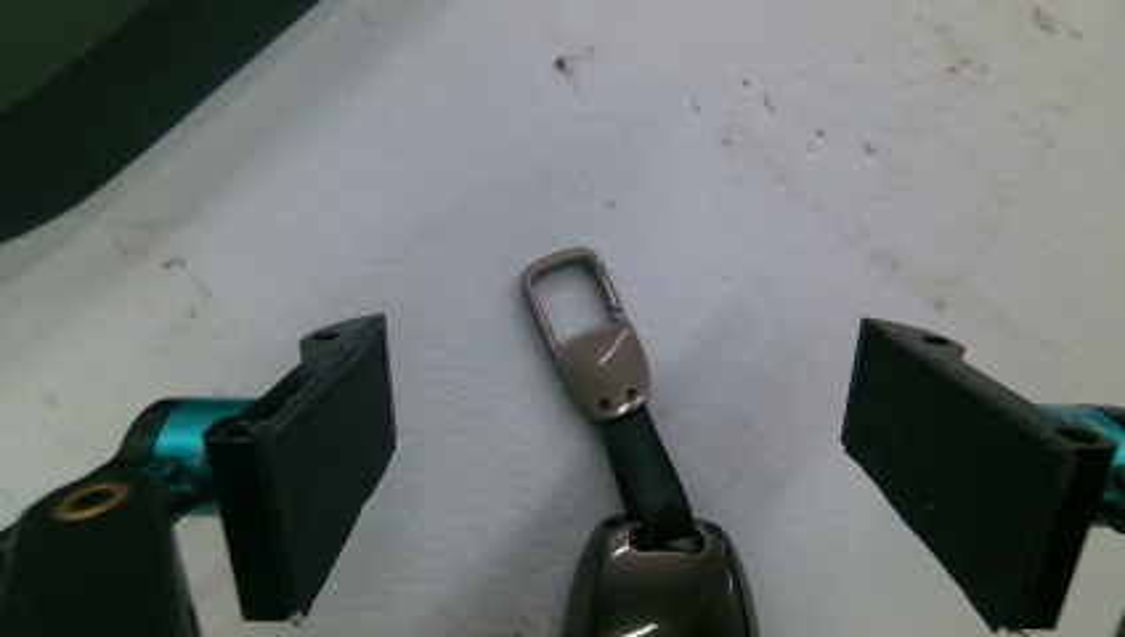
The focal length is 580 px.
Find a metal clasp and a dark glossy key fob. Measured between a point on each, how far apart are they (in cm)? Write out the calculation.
Metal clasp: at (571, 285), depth ≈ 14.6 cm
Dark glossy key fob: at (659, 585), depth ≈ 11.5 cm
Difference in the image plane ≈ 6.4 cm
Depth difference = 14.6 − 11.5 = 3.1 cm
Straight-line distance = √(difference in the image plane² + depth difference²) = √(6.4² + 3.1²) = 7.1 cm
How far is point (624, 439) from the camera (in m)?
0.130
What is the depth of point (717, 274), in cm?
15.0
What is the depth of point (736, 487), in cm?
13.8
